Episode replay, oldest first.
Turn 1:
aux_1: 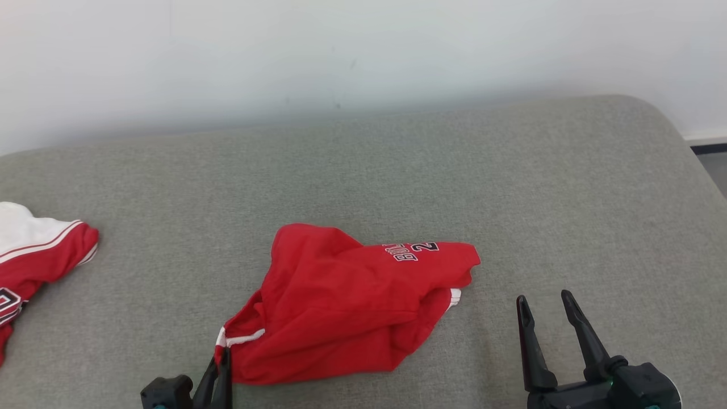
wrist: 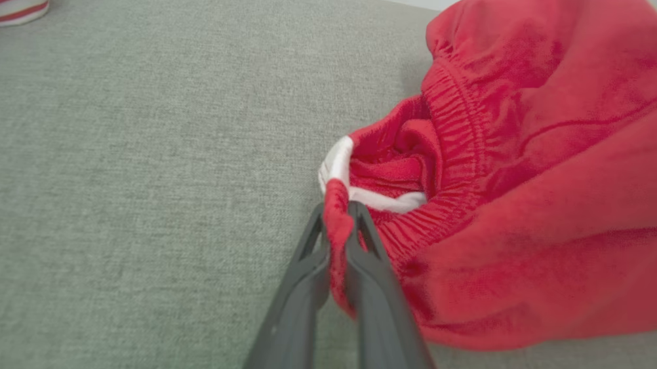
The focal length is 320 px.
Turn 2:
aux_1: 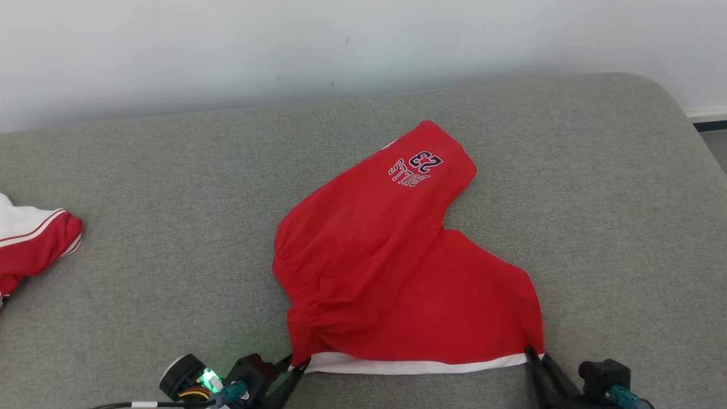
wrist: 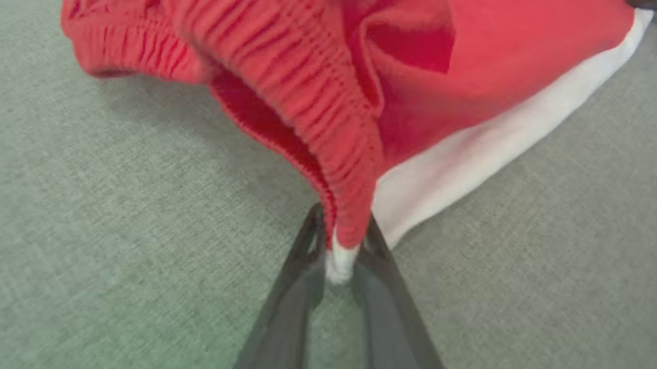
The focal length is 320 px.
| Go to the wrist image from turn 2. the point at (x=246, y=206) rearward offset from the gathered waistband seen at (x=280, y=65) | 46 mm. |
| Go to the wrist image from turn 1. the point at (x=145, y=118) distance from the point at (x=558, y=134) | 176 mm. |
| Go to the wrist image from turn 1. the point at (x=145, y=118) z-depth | 155 mm. |
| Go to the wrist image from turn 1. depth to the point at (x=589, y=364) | 119 mm. |
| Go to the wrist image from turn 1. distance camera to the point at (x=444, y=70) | 156 mm. |
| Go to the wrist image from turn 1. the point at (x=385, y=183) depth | 147 mm. |
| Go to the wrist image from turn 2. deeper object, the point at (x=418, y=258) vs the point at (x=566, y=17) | The point at (x=566, y=17). |
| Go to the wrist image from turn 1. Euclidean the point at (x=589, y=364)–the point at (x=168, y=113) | 218 mm. |
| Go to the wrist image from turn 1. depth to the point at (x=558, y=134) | 111 mm. |
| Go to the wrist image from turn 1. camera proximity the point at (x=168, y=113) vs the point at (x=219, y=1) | The point at (x=168, y=113). |
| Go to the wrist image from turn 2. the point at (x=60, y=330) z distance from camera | 89 mm. |
